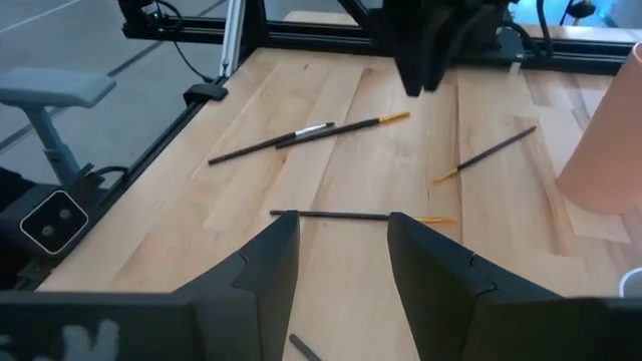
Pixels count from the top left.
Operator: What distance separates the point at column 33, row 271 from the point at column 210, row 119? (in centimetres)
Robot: 24.0 cm.
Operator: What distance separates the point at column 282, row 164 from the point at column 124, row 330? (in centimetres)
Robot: 32.5 cm.
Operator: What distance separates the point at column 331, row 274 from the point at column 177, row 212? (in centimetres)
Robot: 16.4 cm.
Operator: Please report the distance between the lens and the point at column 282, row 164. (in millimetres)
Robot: 357 mm.
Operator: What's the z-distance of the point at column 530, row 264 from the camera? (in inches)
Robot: 10.2 in.
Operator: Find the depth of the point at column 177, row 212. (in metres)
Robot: 0.316 m.
